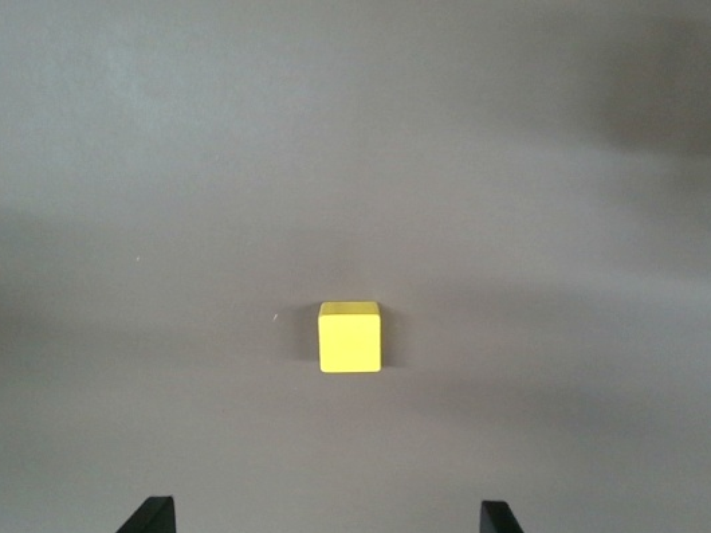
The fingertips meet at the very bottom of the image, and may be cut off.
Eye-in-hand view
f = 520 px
The forward offset of the yellow block from the gripper's fingertips along the approach axis is 10.3 in.
Along its own axes, the gripper should go toward the yellow block by 0.0 in right and 1.1 in up.
